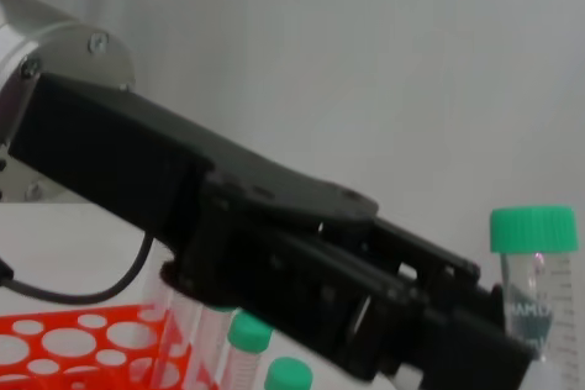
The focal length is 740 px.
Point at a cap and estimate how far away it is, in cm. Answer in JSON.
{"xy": [289, 378], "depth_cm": 35.1}
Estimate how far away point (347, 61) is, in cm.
65.1
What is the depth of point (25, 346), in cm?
45.2
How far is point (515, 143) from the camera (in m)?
0.50
